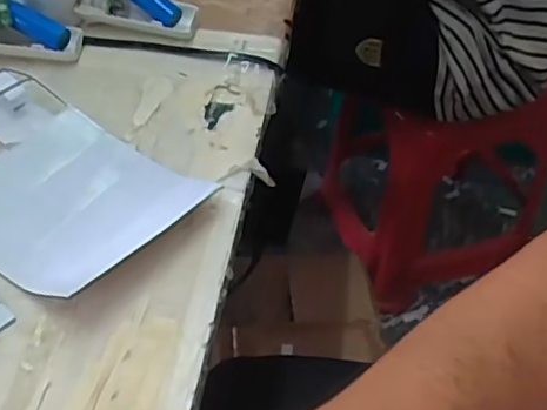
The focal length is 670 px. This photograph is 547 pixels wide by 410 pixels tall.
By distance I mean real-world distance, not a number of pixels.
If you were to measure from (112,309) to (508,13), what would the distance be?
0.648m

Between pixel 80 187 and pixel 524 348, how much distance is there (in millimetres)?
302

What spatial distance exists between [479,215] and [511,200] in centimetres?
9.9

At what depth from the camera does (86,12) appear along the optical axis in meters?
0.574

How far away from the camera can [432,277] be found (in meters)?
1.211

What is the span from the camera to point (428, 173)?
1.036 metres

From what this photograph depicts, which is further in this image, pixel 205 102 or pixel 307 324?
pixel 307 324

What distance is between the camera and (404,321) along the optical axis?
1226mm

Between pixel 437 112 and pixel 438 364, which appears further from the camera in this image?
pixel 437 112

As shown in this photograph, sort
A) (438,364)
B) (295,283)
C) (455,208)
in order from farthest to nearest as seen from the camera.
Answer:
(455,208)
(295,283)
(438,364)

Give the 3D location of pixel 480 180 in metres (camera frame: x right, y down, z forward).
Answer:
(0.462, -0.056, 1.498)

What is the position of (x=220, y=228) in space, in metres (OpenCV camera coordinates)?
(-0.035, 0.015, 0.439)

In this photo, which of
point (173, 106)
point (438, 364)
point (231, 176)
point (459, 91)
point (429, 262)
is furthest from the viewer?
point (429, 262)

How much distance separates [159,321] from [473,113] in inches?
26.74

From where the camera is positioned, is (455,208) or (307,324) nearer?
(307,324)

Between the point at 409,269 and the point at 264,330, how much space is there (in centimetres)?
35.0

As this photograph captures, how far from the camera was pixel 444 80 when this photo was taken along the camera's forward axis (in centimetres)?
87.3

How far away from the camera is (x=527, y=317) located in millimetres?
293

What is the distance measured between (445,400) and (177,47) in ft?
1.326

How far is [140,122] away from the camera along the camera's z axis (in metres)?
0.511

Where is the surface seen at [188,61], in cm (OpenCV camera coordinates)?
(-7.1, -12.1, 56.0)

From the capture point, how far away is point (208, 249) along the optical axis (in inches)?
16.83

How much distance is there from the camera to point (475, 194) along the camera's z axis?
1.474 m
